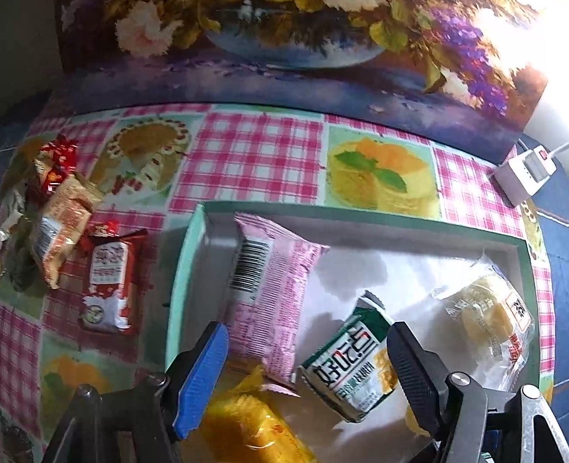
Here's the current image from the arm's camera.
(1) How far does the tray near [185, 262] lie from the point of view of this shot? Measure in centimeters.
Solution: 16.6 centimeters
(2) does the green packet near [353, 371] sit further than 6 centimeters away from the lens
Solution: yes
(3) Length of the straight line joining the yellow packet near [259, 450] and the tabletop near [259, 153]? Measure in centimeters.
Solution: 22.6 centimeters
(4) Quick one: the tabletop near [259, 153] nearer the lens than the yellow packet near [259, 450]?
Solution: no
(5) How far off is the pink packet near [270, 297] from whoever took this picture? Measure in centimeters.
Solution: 14.6 centimeters
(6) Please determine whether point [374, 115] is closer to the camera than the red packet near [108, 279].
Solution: no
